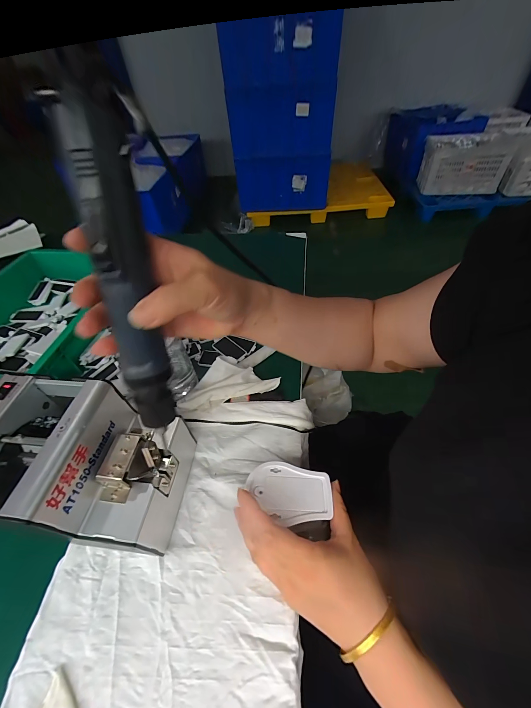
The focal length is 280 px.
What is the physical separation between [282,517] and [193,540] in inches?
4.33

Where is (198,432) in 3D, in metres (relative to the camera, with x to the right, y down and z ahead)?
(-0.093, 0.109, 0.389)

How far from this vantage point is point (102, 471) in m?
0.26

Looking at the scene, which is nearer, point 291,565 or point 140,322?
point 140,322

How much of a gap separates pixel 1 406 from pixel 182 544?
23.0 centimetres

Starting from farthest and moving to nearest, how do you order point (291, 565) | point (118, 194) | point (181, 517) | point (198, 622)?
point (181, 517) > point (198, 622) > point (291, 565) > point (118, 194)

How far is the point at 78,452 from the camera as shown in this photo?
246 mm

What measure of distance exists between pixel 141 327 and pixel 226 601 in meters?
0.27

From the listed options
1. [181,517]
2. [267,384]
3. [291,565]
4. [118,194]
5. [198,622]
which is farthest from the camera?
[267,384]

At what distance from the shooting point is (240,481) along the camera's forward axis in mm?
339

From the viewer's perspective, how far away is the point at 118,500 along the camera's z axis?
0.26 m

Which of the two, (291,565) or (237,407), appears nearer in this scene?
(291,565)

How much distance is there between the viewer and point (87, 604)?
27.6cm

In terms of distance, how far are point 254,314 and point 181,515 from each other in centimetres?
24.9

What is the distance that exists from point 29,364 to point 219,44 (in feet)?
5.96

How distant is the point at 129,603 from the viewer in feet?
0.90

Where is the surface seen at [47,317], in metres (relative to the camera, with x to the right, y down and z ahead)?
(-0.431, -0.072, 0.552)

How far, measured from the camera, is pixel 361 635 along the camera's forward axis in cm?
21.6

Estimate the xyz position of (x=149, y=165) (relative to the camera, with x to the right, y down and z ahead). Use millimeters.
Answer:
(-753, -1223, 1806)

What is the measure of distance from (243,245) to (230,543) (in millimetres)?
741

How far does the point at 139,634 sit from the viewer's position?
0.26 meters

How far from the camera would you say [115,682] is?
0.790ft

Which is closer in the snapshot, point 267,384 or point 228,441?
point 228,441
